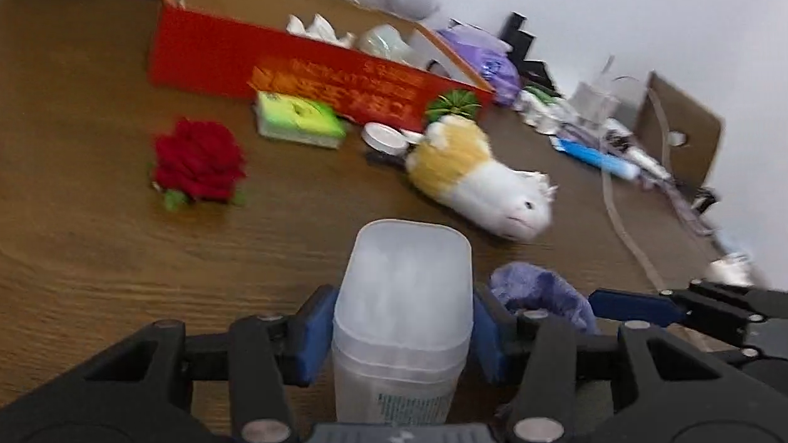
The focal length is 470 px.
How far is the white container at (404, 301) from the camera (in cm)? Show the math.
Physical size ~ 3.6 cm
Edge pixels: (334, 318), (471, 326)
Size in pixels = sqrt((471 - 334)**2 + (326 - 318)**2) = 137 px
Distance from the camera = focal length * physical size / size in pixels = 470 * 3.6 / 137 = 12.4 cm
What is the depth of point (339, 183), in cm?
34.0
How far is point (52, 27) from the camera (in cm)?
34.3
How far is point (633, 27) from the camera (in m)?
0.961
